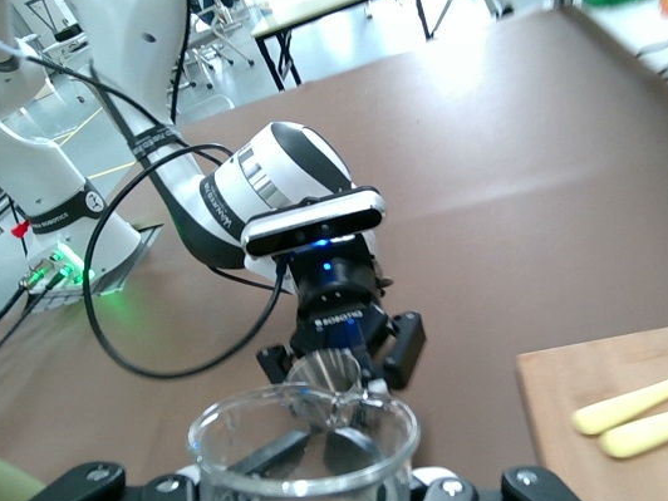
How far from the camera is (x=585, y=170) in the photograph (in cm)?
64.7

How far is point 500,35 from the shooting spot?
1146 millimetres

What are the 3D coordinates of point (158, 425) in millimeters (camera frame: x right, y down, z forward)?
(-204, 204, 568)

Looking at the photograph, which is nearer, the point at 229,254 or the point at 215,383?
the point at 229,254

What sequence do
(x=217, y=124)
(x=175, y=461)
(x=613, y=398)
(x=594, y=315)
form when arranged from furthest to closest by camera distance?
(x=217, y=124) → (x=175, y=461) → (x=594, y=315) → (x=613, y=398)

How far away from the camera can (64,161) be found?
0.824 meters

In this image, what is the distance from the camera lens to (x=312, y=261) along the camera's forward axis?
0.398 metres

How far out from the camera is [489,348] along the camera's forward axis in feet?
1.582

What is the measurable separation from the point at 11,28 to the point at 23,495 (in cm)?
60.0

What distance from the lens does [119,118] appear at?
496 millimetres

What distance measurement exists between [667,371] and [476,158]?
1.518 ft

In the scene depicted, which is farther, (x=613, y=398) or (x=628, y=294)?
(x=628, y=294)

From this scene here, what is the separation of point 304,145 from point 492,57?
0.755 metres

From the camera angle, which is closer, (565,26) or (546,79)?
(546,79)

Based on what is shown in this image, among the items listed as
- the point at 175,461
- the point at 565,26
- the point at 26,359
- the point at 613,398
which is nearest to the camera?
the point at 613,398

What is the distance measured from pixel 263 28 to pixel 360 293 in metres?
2.270

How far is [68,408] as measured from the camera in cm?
65.1

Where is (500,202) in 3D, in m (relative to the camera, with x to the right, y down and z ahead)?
(0.229, -0.065, 0.658)

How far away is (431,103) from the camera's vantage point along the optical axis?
98.8 cm

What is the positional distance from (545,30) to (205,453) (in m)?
1.204

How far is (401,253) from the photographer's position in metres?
0.652

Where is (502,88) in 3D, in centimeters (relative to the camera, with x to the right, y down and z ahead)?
(32.5, -31.2, 92.7)

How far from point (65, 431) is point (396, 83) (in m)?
0.946
